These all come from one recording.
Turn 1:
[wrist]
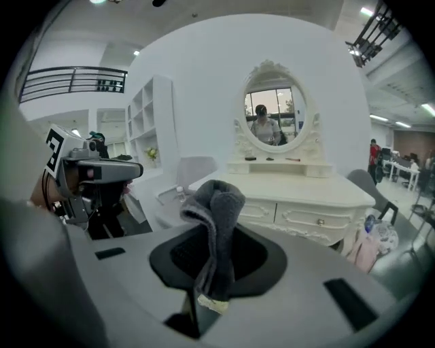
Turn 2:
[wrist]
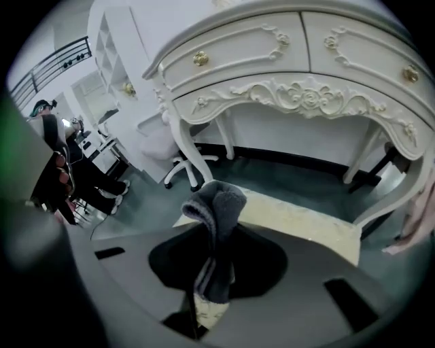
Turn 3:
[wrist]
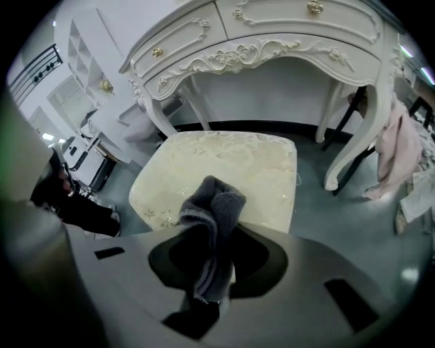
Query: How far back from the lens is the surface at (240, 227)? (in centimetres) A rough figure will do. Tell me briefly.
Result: It's roughly 9cm from the lens.
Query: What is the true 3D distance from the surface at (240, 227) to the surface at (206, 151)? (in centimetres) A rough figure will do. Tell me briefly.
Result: Estimated: 15cm.
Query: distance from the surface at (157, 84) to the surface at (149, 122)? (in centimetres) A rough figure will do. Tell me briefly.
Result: It's about 33cm.
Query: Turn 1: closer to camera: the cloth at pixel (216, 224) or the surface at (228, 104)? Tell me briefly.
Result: The cloth at pixel (216, 224) is nearer.
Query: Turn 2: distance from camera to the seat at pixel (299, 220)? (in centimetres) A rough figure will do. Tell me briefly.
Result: It's 13cm away.
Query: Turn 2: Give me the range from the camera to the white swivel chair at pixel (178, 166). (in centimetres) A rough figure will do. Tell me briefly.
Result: 87cm from the camera.
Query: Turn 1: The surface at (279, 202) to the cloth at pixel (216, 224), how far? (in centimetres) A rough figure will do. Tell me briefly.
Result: 40cm
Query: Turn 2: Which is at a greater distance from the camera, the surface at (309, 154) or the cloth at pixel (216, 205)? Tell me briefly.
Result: The more distant is the surface at (309, 154).
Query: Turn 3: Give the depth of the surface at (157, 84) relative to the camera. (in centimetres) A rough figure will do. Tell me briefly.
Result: 27cm.
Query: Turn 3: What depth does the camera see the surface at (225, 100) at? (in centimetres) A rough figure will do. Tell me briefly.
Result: 69cm, roughly.
